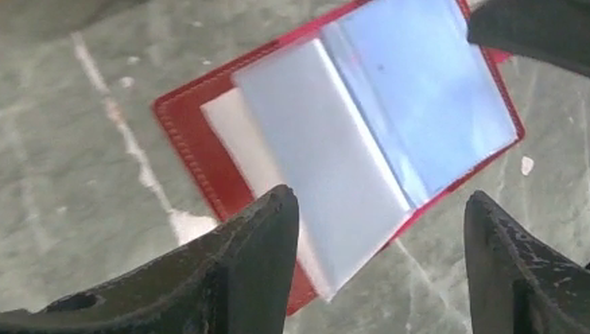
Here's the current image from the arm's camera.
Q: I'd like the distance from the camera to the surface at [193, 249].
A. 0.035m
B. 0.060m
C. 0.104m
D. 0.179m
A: C
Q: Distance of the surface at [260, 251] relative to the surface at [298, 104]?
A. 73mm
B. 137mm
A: B
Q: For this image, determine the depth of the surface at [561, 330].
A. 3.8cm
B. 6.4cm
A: B
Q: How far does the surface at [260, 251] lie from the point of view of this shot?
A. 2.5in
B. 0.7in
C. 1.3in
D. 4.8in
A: D
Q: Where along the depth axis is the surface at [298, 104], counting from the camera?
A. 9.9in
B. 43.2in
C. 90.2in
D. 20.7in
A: A
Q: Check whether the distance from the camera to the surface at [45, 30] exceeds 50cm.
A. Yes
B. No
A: B
